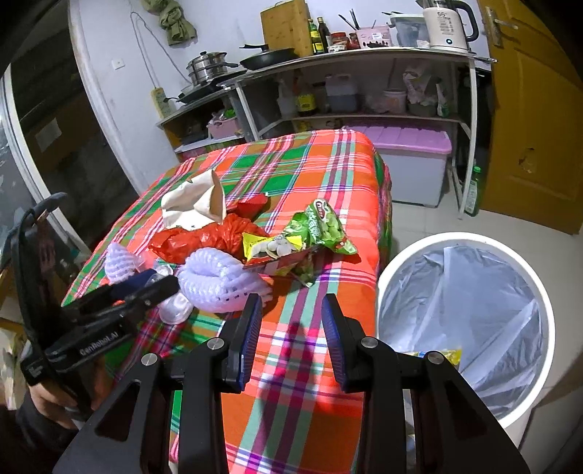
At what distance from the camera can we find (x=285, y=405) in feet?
0.406

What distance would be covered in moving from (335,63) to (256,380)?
51.80 inches

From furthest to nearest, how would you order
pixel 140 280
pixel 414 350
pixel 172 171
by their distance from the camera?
pixel 172 171, pixel 414 350, pixel 140 280

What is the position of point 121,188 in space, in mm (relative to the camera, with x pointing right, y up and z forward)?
(-1985, 661, 2024)

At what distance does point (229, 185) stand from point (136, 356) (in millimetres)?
313

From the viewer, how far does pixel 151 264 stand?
0.278m

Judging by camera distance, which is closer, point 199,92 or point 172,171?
point 172,171

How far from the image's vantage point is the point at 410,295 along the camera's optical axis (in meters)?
0.285

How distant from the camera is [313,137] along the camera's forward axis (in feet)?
1.424

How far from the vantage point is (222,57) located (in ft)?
3.071

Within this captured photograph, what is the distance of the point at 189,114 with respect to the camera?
121.1 centimetres

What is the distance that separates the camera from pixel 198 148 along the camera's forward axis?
1.287 meters

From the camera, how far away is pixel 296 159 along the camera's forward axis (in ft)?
1.253

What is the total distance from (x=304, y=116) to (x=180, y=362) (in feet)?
4.259

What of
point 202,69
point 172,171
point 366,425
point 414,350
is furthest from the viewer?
point 202,69

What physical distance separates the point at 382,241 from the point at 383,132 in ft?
2.834

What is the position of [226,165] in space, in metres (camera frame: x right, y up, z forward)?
(-0.140, 0.173, 0.455)

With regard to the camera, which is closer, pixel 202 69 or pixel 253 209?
pixel 253 209

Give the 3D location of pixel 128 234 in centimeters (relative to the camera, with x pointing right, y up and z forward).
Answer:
(-33.6, 2.2, 37.9)

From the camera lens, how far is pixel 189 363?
0.212 ft

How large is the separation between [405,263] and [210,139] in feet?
4.296

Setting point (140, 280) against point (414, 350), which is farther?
point (414, 350)
